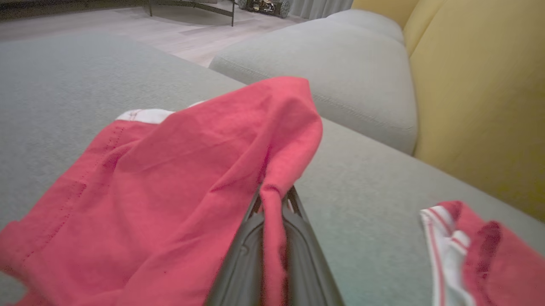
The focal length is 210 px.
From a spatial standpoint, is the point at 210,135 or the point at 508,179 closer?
the point at 210,135

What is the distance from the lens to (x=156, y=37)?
4.759 feet

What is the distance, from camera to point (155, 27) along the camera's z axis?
62.89 inches

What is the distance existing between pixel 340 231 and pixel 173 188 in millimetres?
130

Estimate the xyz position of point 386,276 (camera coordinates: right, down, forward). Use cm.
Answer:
(8.4, 7.9, 15.2)

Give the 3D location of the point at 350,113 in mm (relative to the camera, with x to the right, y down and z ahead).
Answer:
(171, -126, 462)

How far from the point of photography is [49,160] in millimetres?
170

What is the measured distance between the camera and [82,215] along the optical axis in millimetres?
117

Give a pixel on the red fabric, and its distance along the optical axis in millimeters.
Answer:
[170,182], 113 millimeters

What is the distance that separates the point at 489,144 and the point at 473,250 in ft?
0.996

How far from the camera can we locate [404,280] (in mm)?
153

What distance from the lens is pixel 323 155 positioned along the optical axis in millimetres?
242

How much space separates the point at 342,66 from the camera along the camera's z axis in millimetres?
545

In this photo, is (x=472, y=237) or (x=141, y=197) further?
(x=472, y=237)

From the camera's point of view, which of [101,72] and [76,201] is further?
[101,72]

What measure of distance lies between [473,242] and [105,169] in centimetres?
26.9

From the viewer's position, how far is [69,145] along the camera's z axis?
7.24 inches

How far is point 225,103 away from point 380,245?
0.159m
